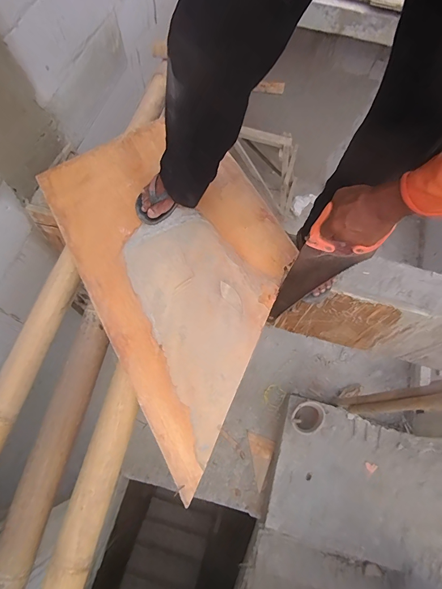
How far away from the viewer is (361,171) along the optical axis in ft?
1.968

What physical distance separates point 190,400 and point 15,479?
1.097 m

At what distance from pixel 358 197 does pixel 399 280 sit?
21.18 inches

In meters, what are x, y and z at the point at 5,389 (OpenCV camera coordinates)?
(-0.476, 0.211, 0.729)

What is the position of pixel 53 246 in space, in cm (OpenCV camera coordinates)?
(-57.2, -16.5, 112.8)

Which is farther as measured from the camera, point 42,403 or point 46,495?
point 42,403

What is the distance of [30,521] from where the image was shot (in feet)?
2.139

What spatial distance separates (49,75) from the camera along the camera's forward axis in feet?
3.051

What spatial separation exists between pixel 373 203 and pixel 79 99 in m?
1.057

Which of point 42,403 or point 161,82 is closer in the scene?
point 161,82

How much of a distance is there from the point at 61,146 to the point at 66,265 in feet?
1.578

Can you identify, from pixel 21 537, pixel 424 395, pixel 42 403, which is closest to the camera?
pixel 21 537

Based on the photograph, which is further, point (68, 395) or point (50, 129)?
point (50, 129)

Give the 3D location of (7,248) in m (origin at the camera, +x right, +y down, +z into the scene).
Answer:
(-0.615, -0.131, 0.949)

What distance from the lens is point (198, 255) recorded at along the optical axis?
0.830 meters

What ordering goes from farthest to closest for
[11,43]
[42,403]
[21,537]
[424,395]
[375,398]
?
[375,398], [424,395], [42,403], [11,43], [21,537]

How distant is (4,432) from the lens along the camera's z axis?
721 mm

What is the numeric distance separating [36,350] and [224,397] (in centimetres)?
45.3

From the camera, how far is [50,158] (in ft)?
3.377

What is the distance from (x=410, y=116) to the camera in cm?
50.1

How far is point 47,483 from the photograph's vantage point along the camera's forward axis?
0.672m

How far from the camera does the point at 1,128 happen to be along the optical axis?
32.56 inches

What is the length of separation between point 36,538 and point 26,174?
89.1 cm
